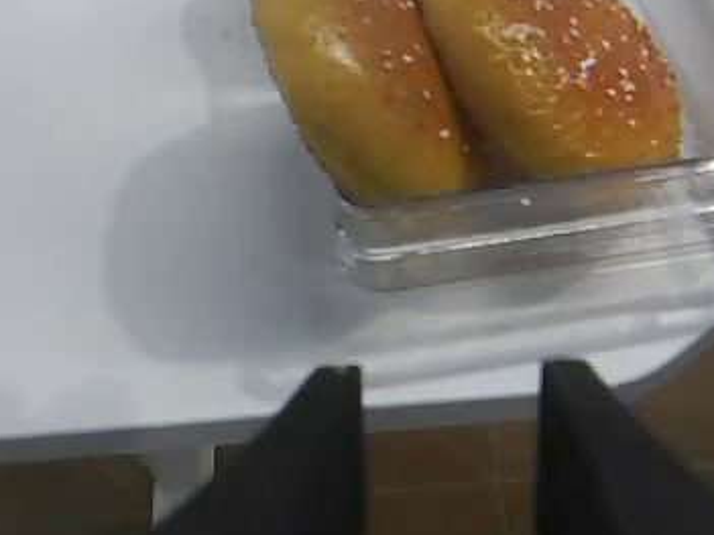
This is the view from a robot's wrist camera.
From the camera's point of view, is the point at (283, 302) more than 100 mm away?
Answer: Yes.
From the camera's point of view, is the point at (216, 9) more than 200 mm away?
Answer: Yes.
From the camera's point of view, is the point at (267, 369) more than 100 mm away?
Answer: Yes.
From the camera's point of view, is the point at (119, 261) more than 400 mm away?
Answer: No.
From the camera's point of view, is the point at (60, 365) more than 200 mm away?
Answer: Yes.
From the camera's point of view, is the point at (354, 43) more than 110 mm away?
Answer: Yes.
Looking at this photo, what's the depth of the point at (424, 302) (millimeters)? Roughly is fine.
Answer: 302
